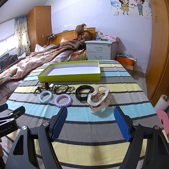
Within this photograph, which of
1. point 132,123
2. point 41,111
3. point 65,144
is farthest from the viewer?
point 41,111

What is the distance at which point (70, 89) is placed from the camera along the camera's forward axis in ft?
0.853

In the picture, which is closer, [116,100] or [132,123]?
[132,123]

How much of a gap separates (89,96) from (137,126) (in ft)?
0.447

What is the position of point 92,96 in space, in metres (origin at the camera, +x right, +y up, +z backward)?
(0.019, -0.029, -0.194)

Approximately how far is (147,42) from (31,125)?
1638 millimetres

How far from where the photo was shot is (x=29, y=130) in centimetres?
6.3

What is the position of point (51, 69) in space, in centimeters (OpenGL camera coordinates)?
(-19.5, 8.7, -43.9)

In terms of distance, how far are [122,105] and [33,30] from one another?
260.2 cm

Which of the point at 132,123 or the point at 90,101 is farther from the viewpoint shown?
the point at 90,101

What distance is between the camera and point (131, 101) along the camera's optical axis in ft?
0.674

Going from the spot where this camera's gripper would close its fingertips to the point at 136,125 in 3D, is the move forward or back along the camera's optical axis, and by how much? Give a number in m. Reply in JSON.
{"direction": "back", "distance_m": 0.064}

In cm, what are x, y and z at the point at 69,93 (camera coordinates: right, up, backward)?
(-5.1, -2.8, -26.4)

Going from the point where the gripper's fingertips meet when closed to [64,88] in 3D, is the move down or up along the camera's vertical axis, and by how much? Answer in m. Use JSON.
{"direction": "up", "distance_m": 0.026}

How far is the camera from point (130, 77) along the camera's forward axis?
1.014 ft

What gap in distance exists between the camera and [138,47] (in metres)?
1.049

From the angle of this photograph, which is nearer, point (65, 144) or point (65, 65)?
point (65, 144)

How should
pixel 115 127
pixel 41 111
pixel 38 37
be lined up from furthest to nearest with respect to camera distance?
pixel 38 37, pixel 41 111, pixel 115 127

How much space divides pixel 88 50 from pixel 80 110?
1091 mm

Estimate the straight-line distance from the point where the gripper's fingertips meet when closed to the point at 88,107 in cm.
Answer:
8.1

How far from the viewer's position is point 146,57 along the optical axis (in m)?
1.038

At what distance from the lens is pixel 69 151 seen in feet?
0.372

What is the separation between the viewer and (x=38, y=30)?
5.103ft

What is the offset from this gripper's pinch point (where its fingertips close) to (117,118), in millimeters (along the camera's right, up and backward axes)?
(35, -6, 31)

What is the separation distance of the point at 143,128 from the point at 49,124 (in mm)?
99

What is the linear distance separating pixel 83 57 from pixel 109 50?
1.336 feet

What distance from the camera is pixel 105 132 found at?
14.3cm
